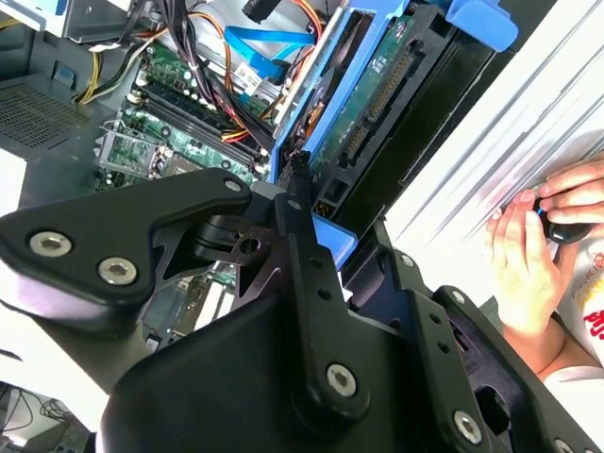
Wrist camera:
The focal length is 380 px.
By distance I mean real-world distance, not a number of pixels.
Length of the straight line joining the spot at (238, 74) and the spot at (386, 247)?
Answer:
I get 27.3 cm.
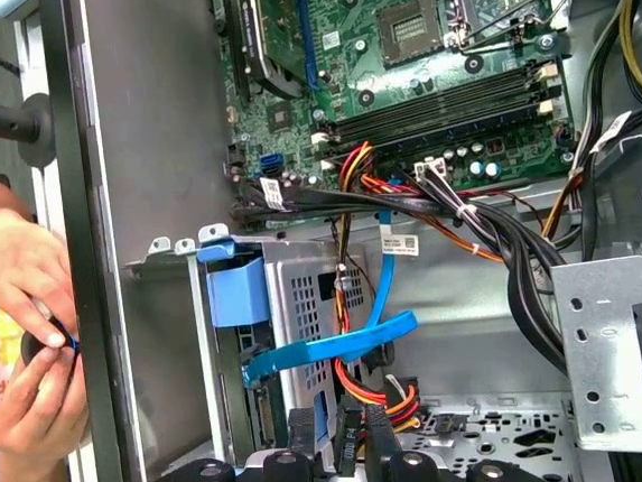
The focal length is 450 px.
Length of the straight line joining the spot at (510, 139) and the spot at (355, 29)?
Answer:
I get 13.8 cm.
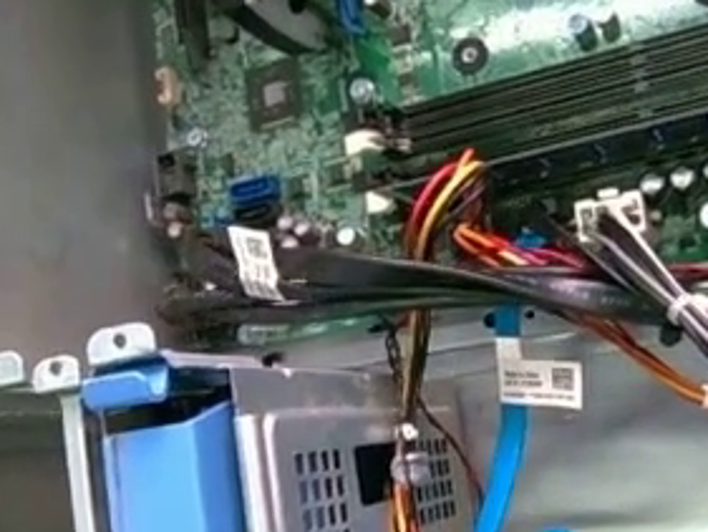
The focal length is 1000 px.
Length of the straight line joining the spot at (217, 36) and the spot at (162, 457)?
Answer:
I get 21.4 cm.
